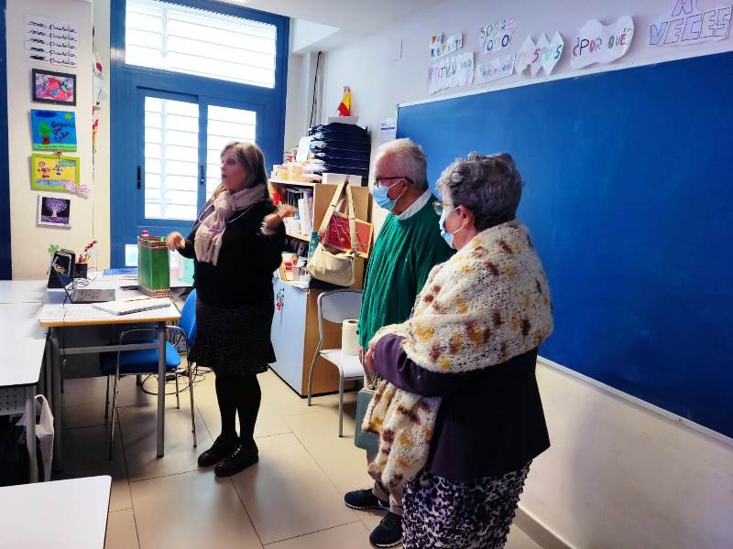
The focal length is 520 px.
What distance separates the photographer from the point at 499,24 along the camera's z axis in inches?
96.8

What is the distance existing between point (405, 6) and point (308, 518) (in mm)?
2758

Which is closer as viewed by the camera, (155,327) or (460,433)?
(460,433)

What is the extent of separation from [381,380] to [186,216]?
3.37 meters

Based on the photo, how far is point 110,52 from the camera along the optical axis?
379 centimetres

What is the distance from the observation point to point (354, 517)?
2.32 m

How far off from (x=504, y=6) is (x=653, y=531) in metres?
2.25

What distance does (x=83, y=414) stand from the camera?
10.1 feet

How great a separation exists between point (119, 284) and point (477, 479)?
2.48 m

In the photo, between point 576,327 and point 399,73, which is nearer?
point 576,327

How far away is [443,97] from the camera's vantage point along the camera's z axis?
9.04 feet

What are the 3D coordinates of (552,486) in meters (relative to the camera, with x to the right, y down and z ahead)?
(0.76, 0.87, 2.14)

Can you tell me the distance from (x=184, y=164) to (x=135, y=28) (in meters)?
1.03

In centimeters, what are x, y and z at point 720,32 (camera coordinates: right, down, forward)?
(106, -73, 156)

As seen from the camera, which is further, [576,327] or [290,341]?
[290,341]

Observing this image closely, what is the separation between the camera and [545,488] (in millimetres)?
2174

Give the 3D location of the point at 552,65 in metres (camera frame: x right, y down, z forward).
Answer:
(0.77, -0.87, 2.15)

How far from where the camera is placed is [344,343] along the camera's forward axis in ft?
10.5

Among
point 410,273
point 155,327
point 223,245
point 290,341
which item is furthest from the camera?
point 290,341

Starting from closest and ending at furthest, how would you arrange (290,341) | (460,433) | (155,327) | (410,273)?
(460,433)
(410,273)
(155,327)
(290,341)

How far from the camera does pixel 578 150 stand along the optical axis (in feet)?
6.59

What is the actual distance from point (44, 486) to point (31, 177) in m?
2.65

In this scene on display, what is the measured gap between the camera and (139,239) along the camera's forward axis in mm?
2848
